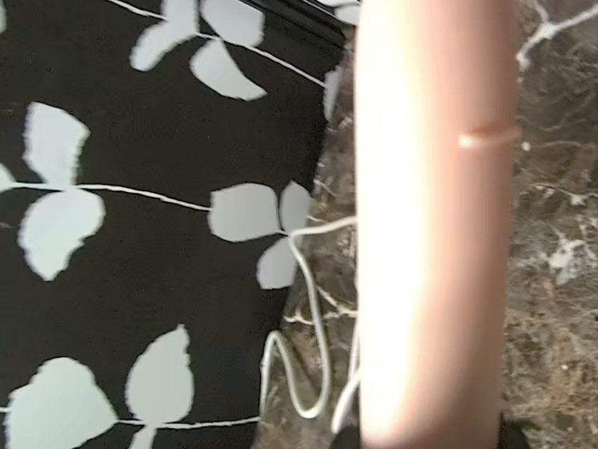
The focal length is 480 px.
The estimated depth of pixel (163, 185) from the camera is sixty-two centimetres.
Comparing pixel (493, 345) and pixel (133, 160), the more distant object is pixel (133, 160).
Along the camera's viewing axis, pixel (79, 97) is fifty-nine centimetres out.
The depth of pixel (45, 421) is sixty centimetres.
The camera sees pixel (504, 143) at a depth of six centimetres.
